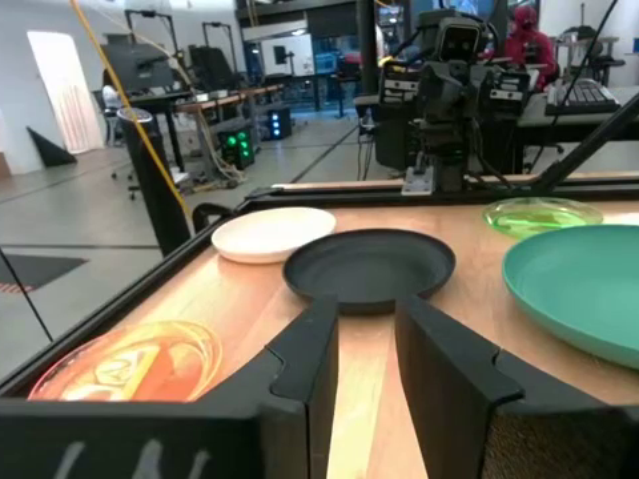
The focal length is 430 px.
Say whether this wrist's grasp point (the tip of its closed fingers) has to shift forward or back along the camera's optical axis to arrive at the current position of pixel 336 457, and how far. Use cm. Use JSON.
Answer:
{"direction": "forward", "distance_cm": 17.1}

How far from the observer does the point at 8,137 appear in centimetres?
579.4

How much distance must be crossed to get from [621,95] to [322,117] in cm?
544.2

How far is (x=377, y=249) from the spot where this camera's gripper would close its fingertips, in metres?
0.454

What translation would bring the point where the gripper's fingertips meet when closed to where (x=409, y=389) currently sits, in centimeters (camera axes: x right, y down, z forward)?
(0.7, 1.2, -1.6)

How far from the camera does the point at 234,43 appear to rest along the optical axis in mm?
5803

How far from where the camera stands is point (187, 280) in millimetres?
561

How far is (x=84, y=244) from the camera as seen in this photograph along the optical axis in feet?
11.257

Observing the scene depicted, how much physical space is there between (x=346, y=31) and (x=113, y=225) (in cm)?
398.4

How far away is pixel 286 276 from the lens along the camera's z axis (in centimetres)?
49.6

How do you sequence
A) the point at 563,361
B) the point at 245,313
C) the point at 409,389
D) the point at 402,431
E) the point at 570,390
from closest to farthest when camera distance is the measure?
the point at 570,390, the point at 409,389, the point at 402,431, the point at 563,361, the point at 245,313

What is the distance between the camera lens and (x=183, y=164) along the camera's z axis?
5.020 m

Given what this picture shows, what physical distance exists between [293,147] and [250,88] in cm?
91.8

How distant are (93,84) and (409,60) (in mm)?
6960

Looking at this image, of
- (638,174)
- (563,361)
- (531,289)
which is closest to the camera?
(563,361)

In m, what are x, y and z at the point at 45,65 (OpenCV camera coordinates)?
(-3.683, -2.338, 5.846)

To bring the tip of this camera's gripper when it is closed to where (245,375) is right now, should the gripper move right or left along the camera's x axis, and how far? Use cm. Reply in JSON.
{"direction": "left", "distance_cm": 2.3}

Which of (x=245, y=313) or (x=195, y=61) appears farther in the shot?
(x=195, y=61)

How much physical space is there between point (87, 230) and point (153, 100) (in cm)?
134.3

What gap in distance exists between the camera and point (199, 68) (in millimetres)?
4922

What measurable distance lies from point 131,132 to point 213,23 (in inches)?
188.65

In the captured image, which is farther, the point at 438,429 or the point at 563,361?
the point at 563,361

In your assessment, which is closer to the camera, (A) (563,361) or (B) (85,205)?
(A) (563,361)

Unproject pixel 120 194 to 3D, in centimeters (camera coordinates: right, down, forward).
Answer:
(-214.4, -47.9, 467.8)

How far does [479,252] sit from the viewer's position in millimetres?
540

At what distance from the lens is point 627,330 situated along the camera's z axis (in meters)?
0.362

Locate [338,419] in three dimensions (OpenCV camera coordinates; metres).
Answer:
(0.014, 0.131, 0.311)
